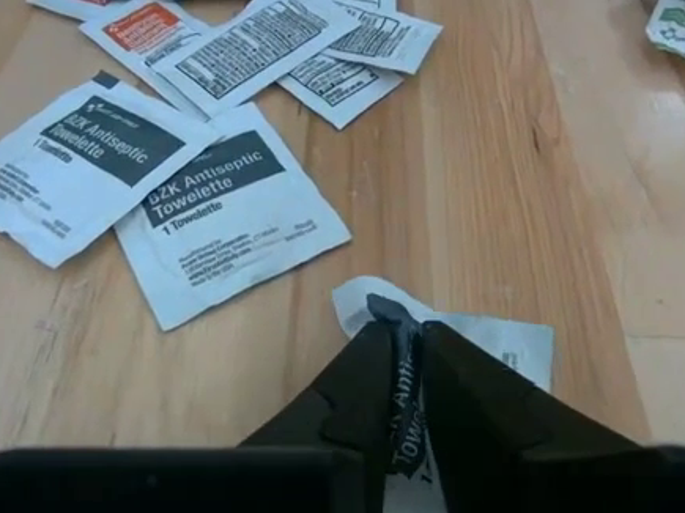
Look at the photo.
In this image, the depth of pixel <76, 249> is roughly 123 millimetres.
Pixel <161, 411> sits 105 millimetres from the camera.
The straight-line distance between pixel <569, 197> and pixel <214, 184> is 95 millimetres.
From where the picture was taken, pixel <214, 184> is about 134 millimetres away.
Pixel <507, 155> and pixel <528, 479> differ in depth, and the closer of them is pixel <528, 479>.
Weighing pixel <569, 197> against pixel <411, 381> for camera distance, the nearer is pixel <411, 381>.
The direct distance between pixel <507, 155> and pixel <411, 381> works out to 77 millimetres.
